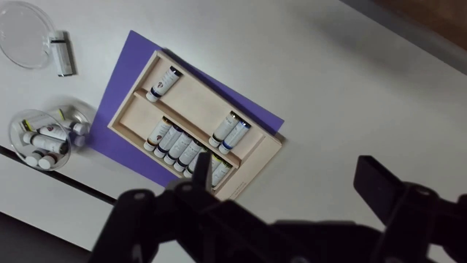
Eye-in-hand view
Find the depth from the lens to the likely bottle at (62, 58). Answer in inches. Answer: Approximately 19.5 inches.
